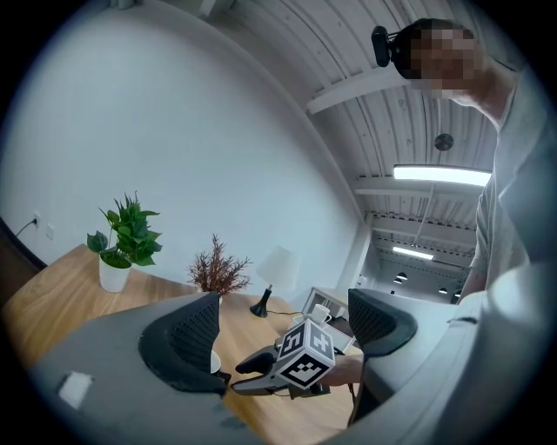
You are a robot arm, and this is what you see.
Point column 207, row 140 is at a depth of 0.9 m.
Point column 341, row 292 is at a depth of 2.4 m.
Point column 341, row 179 is at a depth of 2.0 m.
Point column 342, row 215 is at a depth of 2.2 m.
Point column 333, row 197 is at a depth of 2.0 m.
Point column 271, row 135 is at a depth of 1.2 m.
Measured point to point, point column 341, row 179 and point column 296, row 341 are 2.3 m apart.
